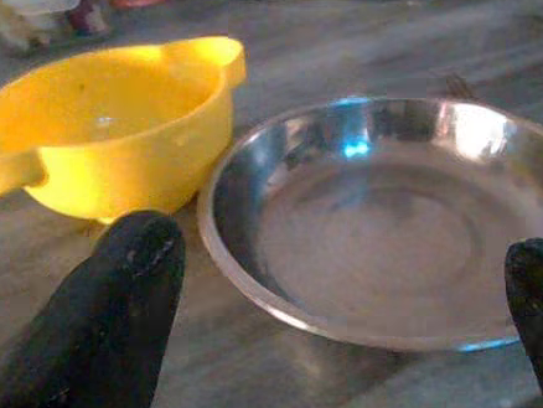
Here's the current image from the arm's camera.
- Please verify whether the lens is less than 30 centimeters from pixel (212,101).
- Yes.
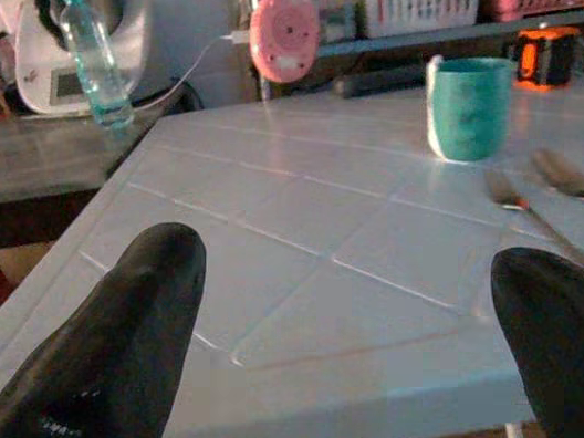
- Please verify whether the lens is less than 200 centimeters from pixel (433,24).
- Yes.
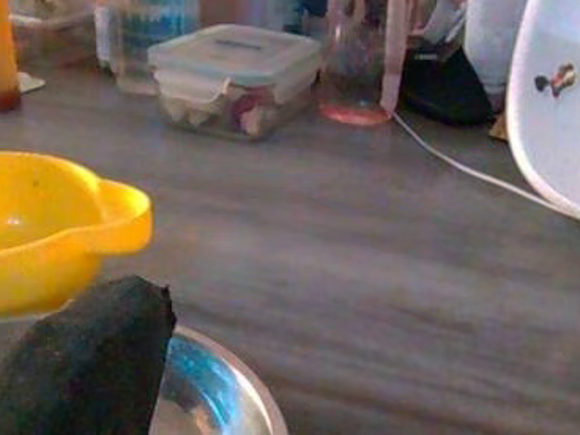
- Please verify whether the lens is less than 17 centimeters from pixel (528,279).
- No.
